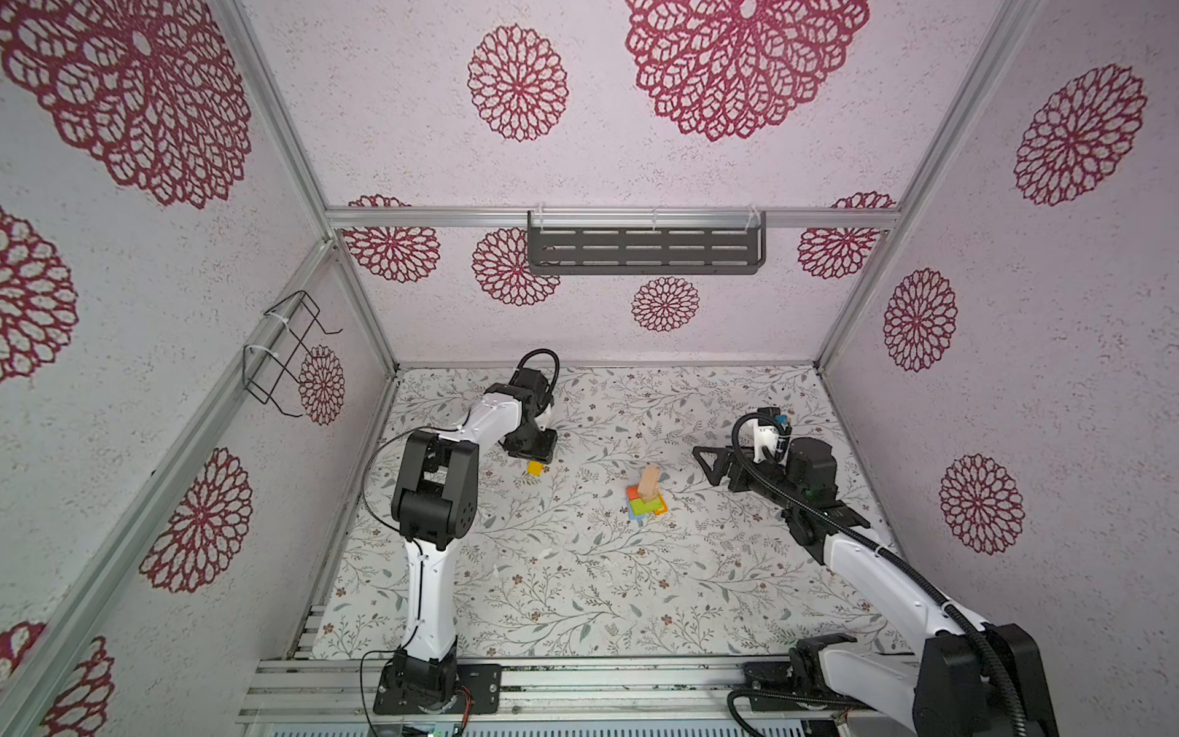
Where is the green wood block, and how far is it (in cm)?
(640, 507), 94.7 cm
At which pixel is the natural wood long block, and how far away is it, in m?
(648, 486), 0.890 m
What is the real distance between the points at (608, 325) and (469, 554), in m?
0.655
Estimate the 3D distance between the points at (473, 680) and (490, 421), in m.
0.448
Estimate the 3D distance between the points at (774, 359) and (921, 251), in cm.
42.5
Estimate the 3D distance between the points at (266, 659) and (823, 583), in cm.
101.8
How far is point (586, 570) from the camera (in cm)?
88.7
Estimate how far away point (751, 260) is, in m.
0.953
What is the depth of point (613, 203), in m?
0.944
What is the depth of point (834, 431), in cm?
110.6
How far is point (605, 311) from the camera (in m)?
1.159
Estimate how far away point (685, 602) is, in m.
0.852
